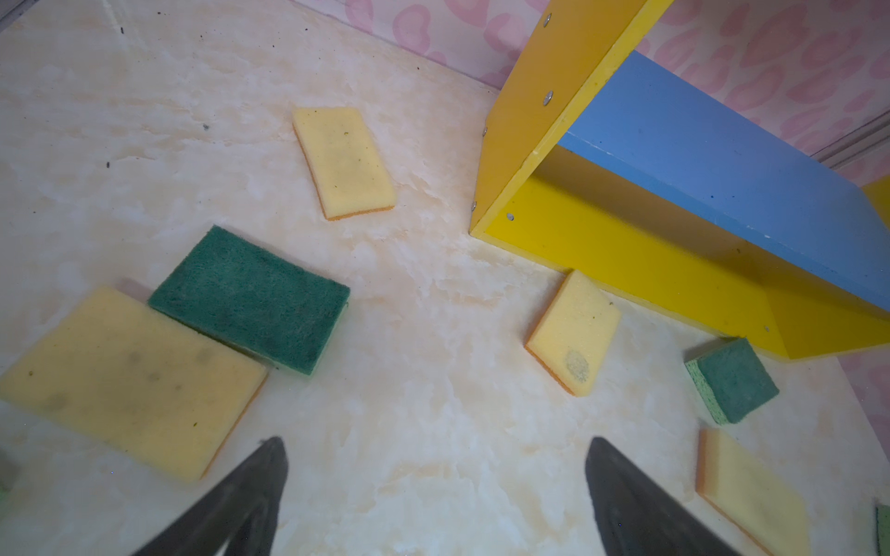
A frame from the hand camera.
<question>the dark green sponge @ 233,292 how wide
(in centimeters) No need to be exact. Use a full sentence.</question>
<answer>A grasp on the dark green sponge @ 233,292 requires a jaw opening of about 7 centimetres.</answer>
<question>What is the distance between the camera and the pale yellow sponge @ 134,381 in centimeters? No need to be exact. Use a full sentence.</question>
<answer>The pale yellow sponge @ 134,381 appears at a camera distance of 19 centimetres.</answer>
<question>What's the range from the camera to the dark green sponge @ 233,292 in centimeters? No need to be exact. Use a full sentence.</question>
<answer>Along the camera's viewing axis, the dark green sponge @ 233,292 is 23 centimetres out.</answer>
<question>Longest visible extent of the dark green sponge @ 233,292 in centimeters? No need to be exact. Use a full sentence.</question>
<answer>Along its longest axis, the dark green sponge @ 233,292 measures 11 centimetres.</answer>
